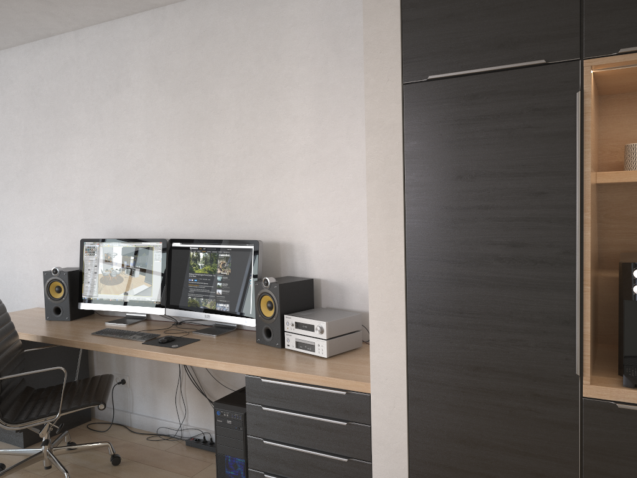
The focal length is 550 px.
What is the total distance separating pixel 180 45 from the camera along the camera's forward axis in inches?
131

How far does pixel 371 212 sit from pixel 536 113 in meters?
0.68

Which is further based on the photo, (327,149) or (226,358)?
(327,149)

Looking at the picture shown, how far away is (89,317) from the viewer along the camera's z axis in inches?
147

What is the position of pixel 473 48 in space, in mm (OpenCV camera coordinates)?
(536, -661, 1913)

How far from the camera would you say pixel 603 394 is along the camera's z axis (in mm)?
1785

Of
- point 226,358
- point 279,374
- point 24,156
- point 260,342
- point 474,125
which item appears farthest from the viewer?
point 24,156

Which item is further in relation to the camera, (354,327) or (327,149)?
(327,149)

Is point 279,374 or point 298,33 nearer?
point 279,374

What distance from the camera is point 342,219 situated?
287 centimetres

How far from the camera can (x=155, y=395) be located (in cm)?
362

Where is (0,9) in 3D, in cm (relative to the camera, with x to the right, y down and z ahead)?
(-192, -139, 334)

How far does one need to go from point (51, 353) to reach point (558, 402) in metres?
3.09

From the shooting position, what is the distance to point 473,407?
1991mm

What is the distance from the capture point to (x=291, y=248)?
3.03 meters

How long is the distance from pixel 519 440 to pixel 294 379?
921mm

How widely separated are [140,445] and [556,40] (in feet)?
10.4

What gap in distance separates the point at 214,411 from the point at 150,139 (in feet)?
5.85

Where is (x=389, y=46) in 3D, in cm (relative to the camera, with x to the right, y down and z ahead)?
(26, -72, 206)

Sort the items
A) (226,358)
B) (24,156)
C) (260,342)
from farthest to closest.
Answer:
(24,156)
(260,342)
(226,358)

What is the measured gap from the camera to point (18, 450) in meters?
3.05

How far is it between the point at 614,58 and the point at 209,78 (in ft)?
7.26

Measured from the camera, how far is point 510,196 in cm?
188
